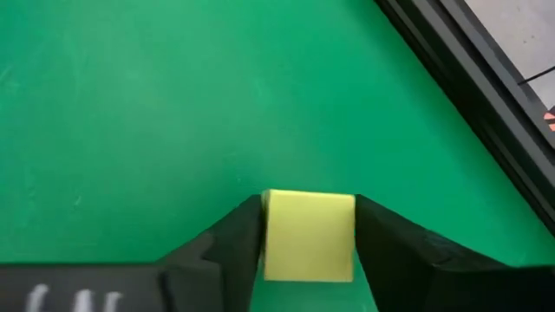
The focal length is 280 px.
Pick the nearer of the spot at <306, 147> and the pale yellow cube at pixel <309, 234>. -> The pale yellow cube at pixel <309, 234> is the nearer one.
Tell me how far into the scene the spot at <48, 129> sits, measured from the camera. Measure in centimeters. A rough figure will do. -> Estimated at 11 cm.
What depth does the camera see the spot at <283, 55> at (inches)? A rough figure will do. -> Depth: 5 in.
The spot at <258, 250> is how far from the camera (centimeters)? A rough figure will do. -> Close to 9 cm.
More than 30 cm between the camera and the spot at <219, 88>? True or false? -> False
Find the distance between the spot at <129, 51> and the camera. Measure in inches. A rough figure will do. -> It's roughly 5 in from the lens.
